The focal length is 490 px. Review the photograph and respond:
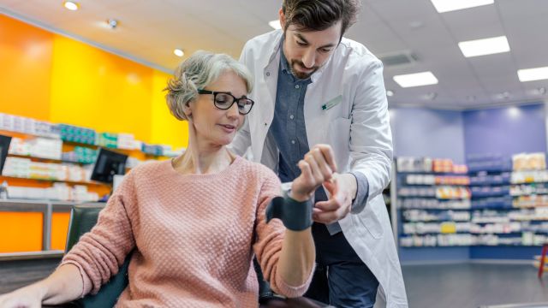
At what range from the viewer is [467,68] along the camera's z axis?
8.64m

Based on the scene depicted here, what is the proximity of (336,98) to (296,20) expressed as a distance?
0.32 meters

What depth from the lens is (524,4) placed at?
19.7ft

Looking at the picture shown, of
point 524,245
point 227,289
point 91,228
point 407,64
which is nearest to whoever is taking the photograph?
point 227,289

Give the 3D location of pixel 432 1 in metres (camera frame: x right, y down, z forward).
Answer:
(1.92, -1.85, 5.92)

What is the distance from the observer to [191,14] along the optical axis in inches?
256

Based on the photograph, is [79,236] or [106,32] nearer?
[79,236]

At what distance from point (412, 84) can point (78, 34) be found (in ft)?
20.3

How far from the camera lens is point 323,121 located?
164cm

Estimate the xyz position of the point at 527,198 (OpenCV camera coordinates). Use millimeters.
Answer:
(5527, 963, 10695)

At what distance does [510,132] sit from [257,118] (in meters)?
11.1

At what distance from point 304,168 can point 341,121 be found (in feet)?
2.34

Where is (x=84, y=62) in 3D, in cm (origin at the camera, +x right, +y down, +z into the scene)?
(-291, -141, 751)

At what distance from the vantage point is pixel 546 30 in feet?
22.7

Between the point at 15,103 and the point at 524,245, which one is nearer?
the point at 15,103

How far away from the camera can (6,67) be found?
21.1 feet

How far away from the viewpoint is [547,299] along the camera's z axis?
5.69 m

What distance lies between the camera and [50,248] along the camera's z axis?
6191 millimetres

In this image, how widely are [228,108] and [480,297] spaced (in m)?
5.66

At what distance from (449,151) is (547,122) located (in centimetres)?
215

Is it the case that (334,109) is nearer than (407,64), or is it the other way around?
(334,109)

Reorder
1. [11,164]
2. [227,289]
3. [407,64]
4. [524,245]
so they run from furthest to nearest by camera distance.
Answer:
[524,245] → [407,64] → [11,164] → [227,289]

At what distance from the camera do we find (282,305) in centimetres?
130
